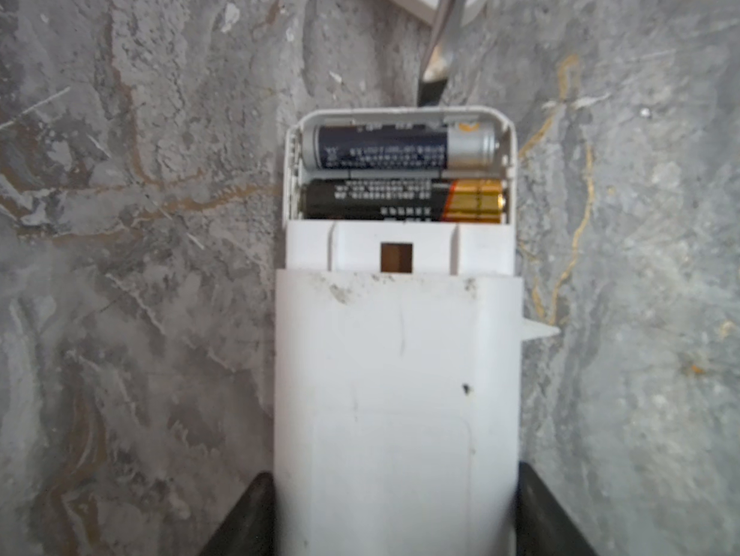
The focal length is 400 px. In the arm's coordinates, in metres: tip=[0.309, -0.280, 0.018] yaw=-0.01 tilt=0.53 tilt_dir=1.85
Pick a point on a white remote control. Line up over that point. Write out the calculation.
White remote control: at (397, 387)
Going straight down, the gripper lands at: (386, 494)
Error right in the picture: about 0.004 m
Error up in the picture: about 0.026 m
Picture right, in the arm's axes = (cos(yaw), sin(yaw)) = (cos(-0.01), sin(-0.01)) = (1.000, -0.010)
Picture up, in the arm's axes = (-sin(yaw), cos(yaw)) = (0.010, 1.000)
Move = error right * picture right + error up * picture up = 0.004 * (1.000, -0.010) + 0.026 * (0.010, 1.000) = (0.004, 0.026) m
Target = tip + move = (0.309, -0.280) + (0.004, 0.026) = (0.313, -0.254) m
Length of the move = sqrt(0.004^2 + 0.026^2) = 0.026 m
Lined up before the move (within 0.02 m)? 0.026 >= 0.02, so no
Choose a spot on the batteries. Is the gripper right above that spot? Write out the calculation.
Batteries: at (374, 147)
Going straight down, the gripper lands at: (386, 494)
Error right in the picture: about -0.002 m
Error up in the picture: about 0.074 m
Picture right, in the arm's axes = (cos(yaw), sin(yaw)) = (cos(-0.01), sin(-0.01)) = (1.000, -0.010)
Picture up, in the arm's axes = (-sin(yaw), cos(yaw)) = (0.010, 1.000)
Move = error right * picture right + error up * picture up = -0.002 * (1.000, -0.010) + 0.074 * (0.010, 1.000) = (-0.001, 0.074) m
Target = tip + move = (0.309, -0.280) + (-0.001, 0.074) = (0.308, -0.206) m
Length of the move = sqrt((-0.001)^2 + 0.074^2) = 0.074 m
Lined up (within 0.02 m)? 0.074 >= 0.02, so no
